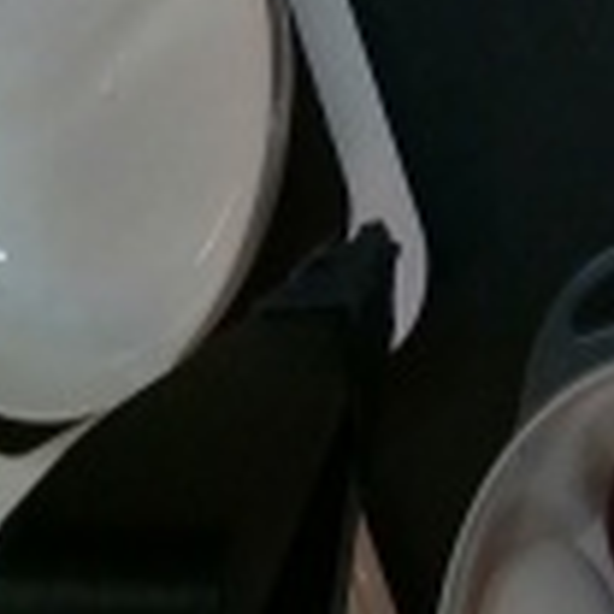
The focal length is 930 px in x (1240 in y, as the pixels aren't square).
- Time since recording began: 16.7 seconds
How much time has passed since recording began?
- 16.7 seconds
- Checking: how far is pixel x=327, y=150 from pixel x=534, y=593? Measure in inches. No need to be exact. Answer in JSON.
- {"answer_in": 4}
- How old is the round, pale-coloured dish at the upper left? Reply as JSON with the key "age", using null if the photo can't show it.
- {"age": null}
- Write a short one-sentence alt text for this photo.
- A dark gripper reaches between two round, pale-coloured vessels on a dark surface.
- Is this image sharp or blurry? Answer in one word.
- Blurry
